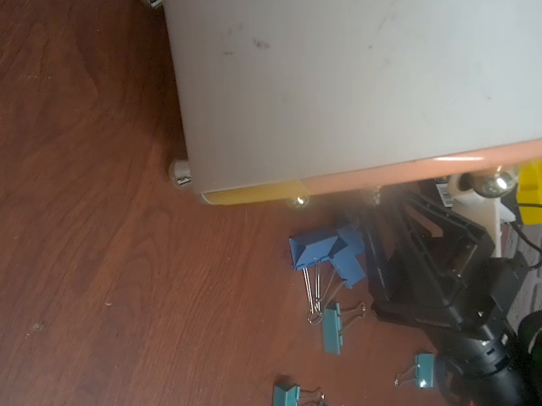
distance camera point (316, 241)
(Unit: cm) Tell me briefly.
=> Depth: 39.3 centimeters.
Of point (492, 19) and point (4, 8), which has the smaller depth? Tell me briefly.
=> Point (492, 19) is nearer.
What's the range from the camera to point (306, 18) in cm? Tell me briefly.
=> Point (306, 18) sits about 14.7 centimeters away.
